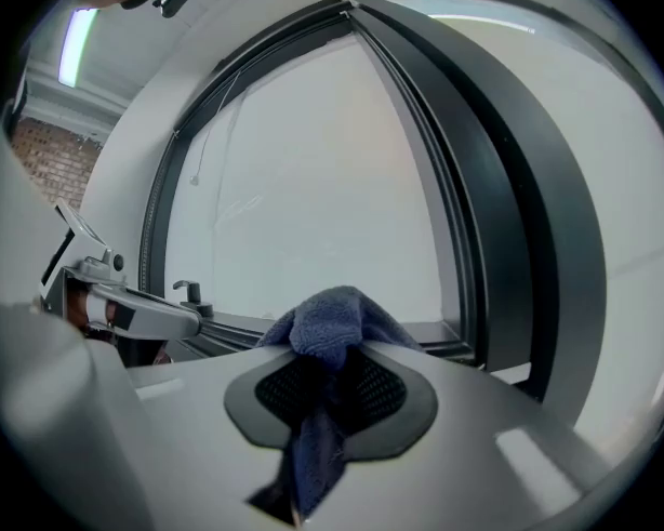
pixel [220, 267] camera depth	29.0 cm
more distant: pixel [380, 120] or pixel [270, 186]	pixel [270, 186]
range to pixel [240, 226]	27.1 cm
pixel [294, 188] vs pixel [252, 382] nearer	pixel [252, 382]
real distance pixel [294, 188] to pixel [380, 120]	16.2 cm
pixel [399, 360] distance from lens	6.8 cm
distance between pixel [399, 360] and pixel [220, 267]	33.9 cm
pixel [270, 186] ↔ pixel [252, 382] distance	27.4 cm
